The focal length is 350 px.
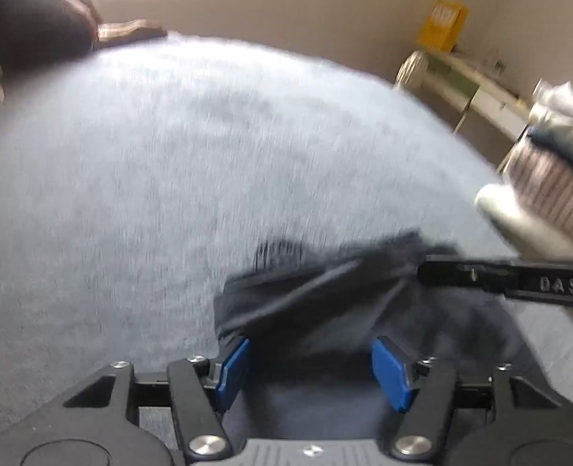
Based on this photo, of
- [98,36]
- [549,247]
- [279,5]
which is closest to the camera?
[549,247]

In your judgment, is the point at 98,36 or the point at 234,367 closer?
the point at 234,367

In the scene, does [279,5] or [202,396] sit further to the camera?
[279,5]

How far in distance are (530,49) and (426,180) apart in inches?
63.32

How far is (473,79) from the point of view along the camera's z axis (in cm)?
120.6

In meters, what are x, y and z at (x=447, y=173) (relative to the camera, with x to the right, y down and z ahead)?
(0.266, -0.103, 0.532)

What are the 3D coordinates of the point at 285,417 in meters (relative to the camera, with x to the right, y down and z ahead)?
(-0.002, 0.080, 0.137)

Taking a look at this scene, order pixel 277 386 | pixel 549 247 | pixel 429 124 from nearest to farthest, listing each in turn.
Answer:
pixel 277 386 < pixel 549 247 < pixel 429 124

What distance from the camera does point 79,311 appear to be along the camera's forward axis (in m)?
0.167

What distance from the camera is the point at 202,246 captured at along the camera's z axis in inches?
9.31

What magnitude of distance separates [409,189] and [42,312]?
40.4cm

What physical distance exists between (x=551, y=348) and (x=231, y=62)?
66.2 cm

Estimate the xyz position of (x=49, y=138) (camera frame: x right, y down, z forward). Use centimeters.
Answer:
(-22.7, -9.4, 27.0)

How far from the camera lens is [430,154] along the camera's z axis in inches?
22.39

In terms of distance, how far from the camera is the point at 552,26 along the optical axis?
3.829ft

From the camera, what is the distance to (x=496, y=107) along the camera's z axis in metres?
1.133

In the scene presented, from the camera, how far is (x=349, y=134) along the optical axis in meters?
0.485

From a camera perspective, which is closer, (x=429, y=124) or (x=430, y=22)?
(x=429, y=124)

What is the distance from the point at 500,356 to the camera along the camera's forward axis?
0.199 m

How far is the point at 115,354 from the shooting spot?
0.517ft

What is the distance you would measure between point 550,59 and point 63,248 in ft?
6.527

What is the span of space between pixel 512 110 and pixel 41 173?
140.9 cm

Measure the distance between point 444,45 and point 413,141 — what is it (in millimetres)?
1139
